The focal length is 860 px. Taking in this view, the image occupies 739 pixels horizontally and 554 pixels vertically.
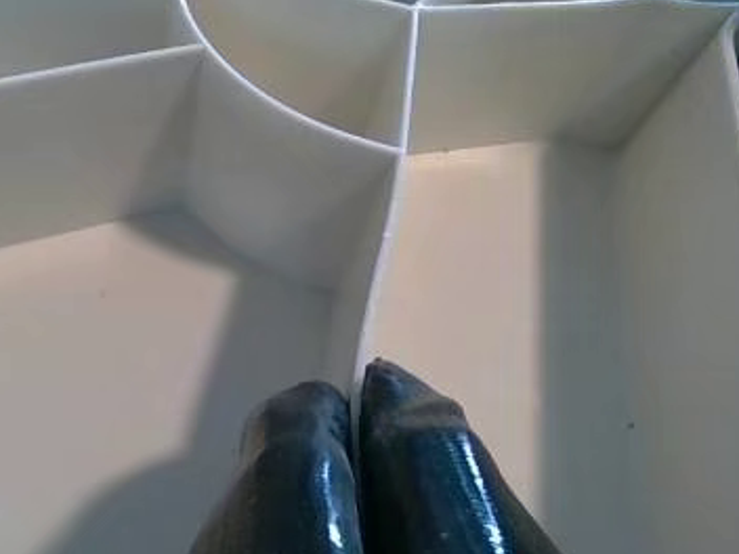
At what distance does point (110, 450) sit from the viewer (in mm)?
116

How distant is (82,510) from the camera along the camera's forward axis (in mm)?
108

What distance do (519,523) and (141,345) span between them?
7.5cm

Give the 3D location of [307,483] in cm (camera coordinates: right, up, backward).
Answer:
(-0.5, -1.6, -6.6)

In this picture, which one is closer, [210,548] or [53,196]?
[210,548]

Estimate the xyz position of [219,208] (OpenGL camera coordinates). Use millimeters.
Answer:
(-24, 11, -138)

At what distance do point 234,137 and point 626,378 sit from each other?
2.91 inches

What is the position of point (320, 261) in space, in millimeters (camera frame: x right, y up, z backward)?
(-8, 3, -138)

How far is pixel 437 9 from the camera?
0.459ft

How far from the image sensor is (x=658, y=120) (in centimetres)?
17.6

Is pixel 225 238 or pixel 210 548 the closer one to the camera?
pixel 210 548

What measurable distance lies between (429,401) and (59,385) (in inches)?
2.41

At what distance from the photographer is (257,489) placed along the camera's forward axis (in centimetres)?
6.7

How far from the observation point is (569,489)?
0.429 ft

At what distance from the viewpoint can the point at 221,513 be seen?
7.5cm

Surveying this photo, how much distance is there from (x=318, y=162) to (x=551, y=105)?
0.198 feet

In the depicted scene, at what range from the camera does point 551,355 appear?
5.62 inches

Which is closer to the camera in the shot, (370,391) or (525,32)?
(370,391)

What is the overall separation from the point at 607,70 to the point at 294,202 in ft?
0.222

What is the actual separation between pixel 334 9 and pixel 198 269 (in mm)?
49

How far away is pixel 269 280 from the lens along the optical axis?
0.466 feet
